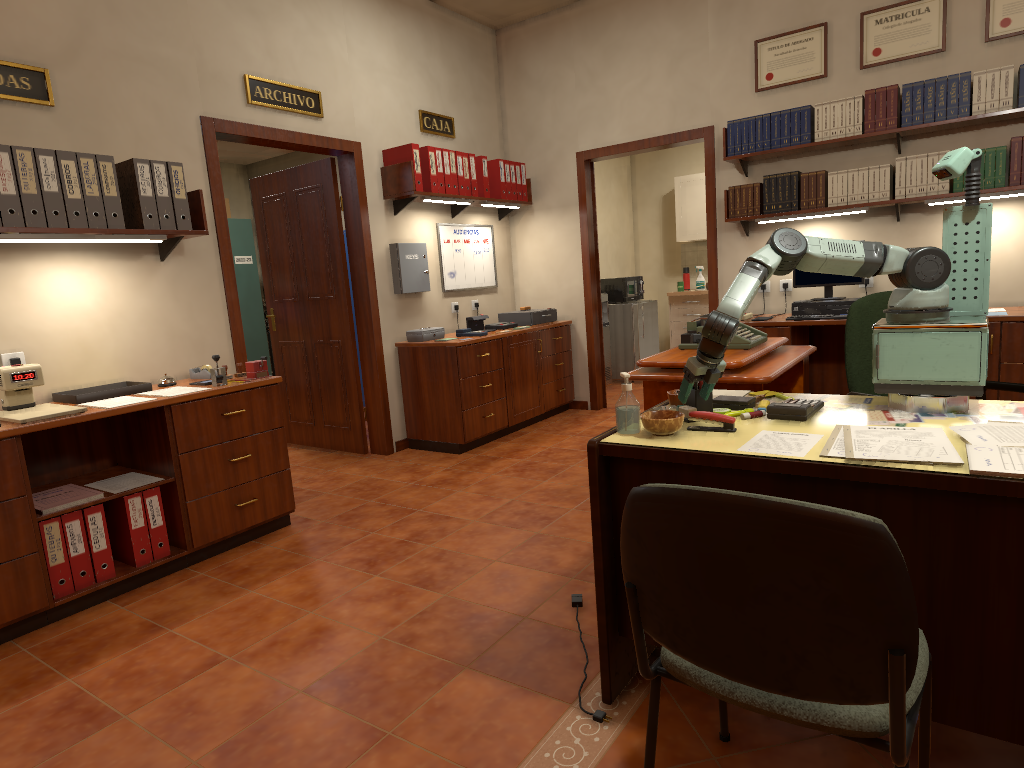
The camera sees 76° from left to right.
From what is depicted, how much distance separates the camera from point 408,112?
15.796 ft

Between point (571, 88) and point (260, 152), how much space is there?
3.838 metres

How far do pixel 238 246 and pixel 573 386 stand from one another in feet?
12.414

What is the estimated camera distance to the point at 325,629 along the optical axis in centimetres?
235.2

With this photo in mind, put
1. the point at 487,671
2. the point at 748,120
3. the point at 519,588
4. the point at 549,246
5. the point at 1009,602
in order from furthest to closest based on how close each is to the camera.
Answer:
the point at 549,246, the point at 748,120, the point at 519,588, the point at 487,671, the point at 1009,602

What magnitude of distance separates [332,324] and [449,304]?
3.208ft

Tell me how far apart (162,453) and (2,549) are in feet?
2.260

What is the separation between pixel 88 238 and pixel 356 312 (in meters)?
1.949

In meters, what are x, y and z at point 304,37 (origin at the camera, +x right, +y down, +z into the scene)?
(-1.290, -2.155, 4.051)

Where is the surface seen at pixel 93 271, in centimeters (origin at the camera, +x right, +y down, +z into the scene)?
(-200.0, -53.8, 311.3)

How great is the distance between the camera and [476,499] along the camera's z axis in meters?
3.630

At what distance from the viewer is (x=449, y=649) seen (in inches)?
85.14

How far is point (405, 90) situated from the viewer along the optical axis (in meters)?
4.783

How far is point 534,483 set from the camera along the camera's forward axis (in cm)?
383.3

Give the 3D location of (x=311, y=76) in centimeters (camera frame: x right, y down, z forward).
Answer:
(-126.2, -193.6, 410.2)

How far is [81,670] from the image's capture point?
7.238 ft

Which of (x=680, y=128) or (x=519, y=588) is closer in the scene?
(x=519, y=588)

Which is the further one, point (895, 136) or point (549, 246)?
point (549, 246)

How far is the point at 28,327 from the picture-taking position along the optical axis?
2904mm

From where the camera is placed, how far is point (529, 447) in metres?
4.653

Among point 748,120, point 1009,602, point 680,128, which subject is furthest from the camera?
point 680,128

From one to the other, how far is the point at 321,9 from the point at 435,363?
2.380 metres
